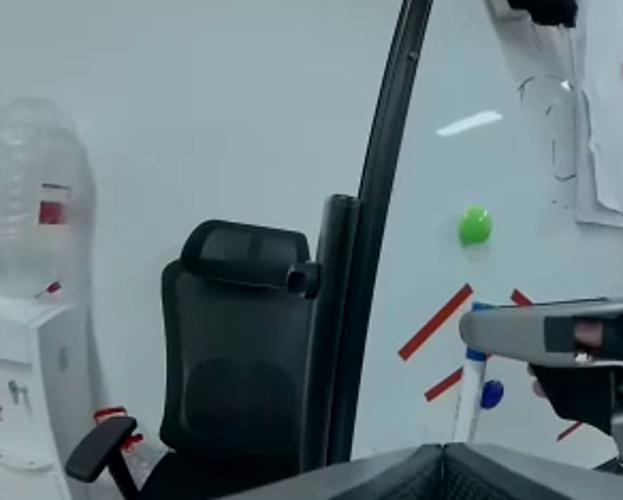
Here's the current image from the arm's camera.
1. Next, the distance between the surface at x=389, y=498 and the marker at x=470, y=400. Tell me briefly.
That's roughly 15.4 centimeters.
2. Next, the distance between the surface at x=510, y=122 and the surface at x=500, y=460. Tell me briefly.
That's roughly 26.1 centimeters.
3. Next, the distance between the surface at x=316, y=381 and the surface at x=602, y=283. Tell me briefly.
That's roughly 32.9 centimeters.
4. Next, the distance between the surface at x=525, y=377 and the surface at x=481, y=122. Tell me briefly.
That's roughly 24.5 centimeters.
5. How far away does the marker at x=470, y=400 sit from the point where this was shot? Tell me briefly.
About 18.6 centimeters.
6. Is it the surface at x=316, y=381 or the surface at x=389, y=498 that's farther from the camera? Tell me briefly.
I'd go with the surface at x=316, y=381.
